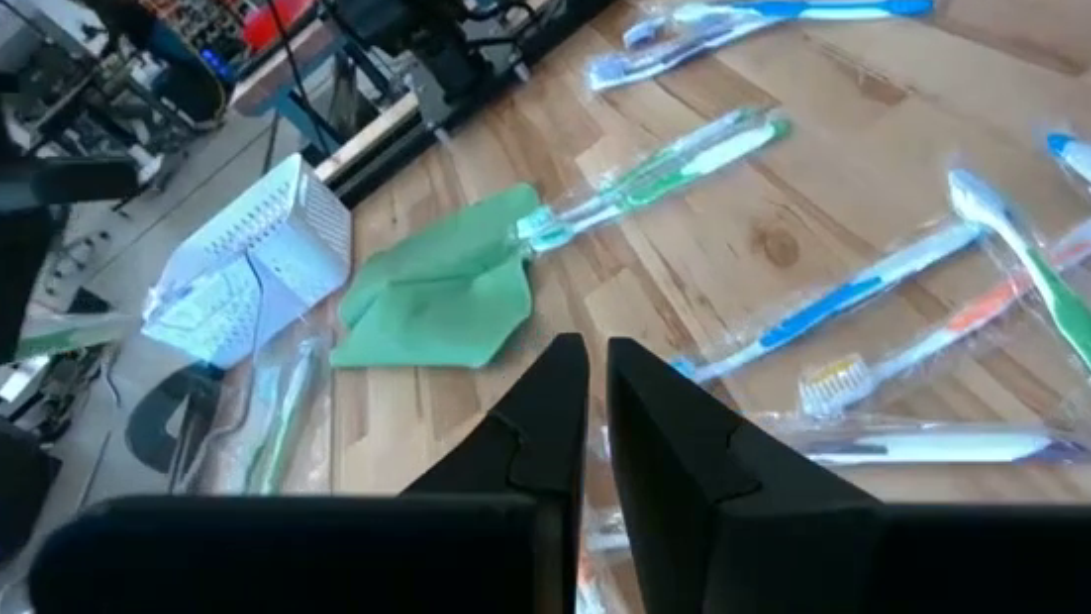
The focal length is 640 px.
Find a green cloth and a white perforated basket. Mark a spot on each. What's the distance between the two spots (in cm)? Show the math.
Green cloth: at (438, 300), depth ≈ 46.6 cm
White perforated basket: at (284, 226), depth ≈ 55.1 cm
Gap in the image plane ≈ 15.8 cm
Depth gap = 55.1 - 46.6 = 8.5 cm
Straight-line distance = √(gap in the image plane² + depth gap²) = √(15.8² + 8.5²) = 17.9 cm
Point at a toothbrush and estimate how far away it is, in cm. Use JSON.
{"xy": [983, 208], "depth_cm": 27.0}
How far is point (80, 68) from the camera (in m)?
4.80
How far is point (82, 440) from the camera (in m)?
3.07
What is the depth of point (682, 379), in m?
0.09
